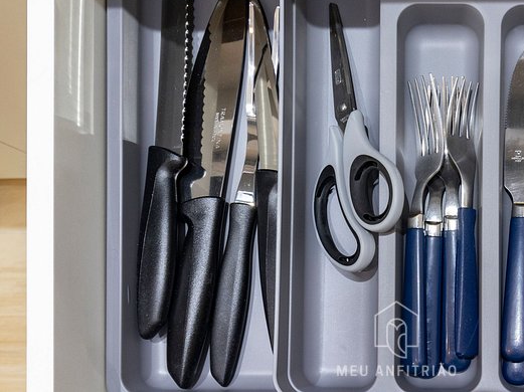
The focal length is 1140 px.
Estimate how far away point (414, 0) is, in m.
0.776
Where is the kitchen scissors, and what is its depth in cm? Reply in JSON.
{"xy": [352, 168], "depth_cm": 78.4}
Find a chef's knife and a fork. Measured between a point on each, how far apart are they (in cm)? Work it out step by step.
Chef's knife: at (209, 181), depth ≈ 79.1 cm
Fork: at (417, 219), depth ≈ 78.2 cm
Difference across the image ≈ 14.7 cm
Depth difference = 79.1 − 78.2 = 0.9 cm
Total distance = √(difference across the image² + depth difference²) = √(14.7² + 0.9²) = 14.7 cm
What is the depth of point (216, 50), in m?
0.812
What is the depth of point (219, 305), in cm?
78.3
